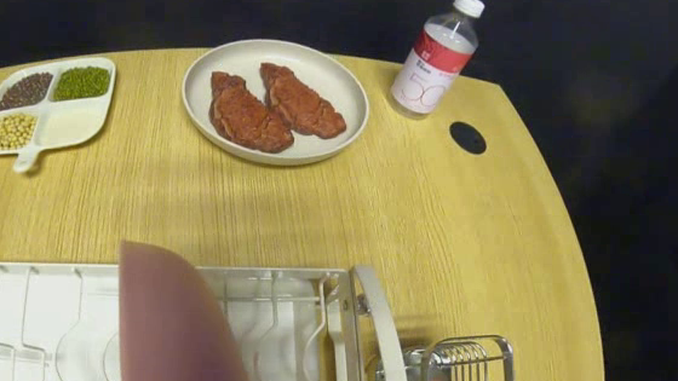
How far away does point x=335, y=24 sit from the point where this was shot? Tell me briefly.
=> The depth of point x=335, y=24 is 51.7 centimeters.
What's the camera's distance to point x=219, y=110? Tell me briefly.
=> The distance from the camera to point x=219, y=110 is 39.1 centimeters.
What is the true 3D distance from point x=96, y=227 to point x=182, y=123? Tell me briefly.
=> The actual distance between point x=96, y=227 and point x=182, y=123 is close to 15.6 centimeters.
